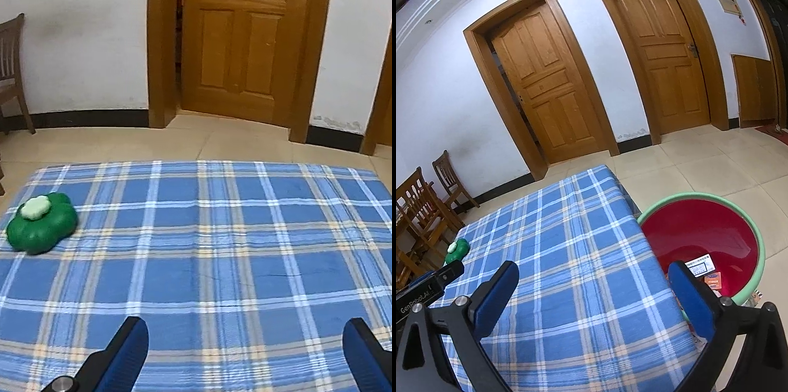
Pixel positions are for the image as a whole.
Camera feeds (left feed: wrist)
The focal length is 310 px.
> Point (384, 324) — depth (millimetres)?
224 millimetres
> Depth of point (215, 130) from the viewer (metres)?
1.928 metres
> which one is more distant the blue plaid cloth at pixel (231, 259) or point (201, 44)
Point (201, 44)
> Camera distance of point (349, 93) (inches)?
60.6 inches
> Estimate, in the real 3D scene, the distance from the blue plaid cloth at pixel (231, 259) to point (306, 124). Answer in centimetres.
161.7 centimetres
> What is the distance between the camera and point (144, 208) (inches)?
14.9 inches
